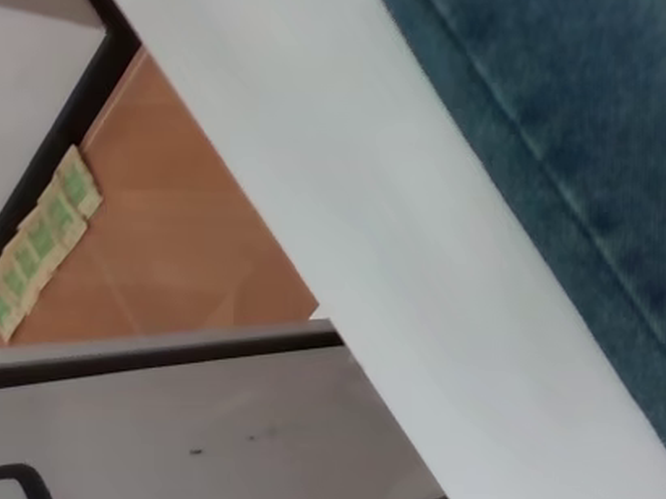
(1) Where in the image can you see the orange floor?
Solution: (180, 226)
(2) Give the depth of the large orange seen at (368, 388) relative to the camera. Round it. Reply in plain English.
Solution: I don't see any large orange in this image.
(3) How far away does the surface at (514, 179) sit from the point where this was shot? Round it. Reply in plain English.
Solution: Roughly 26 cm.
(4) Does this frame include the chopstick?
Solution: Nope.
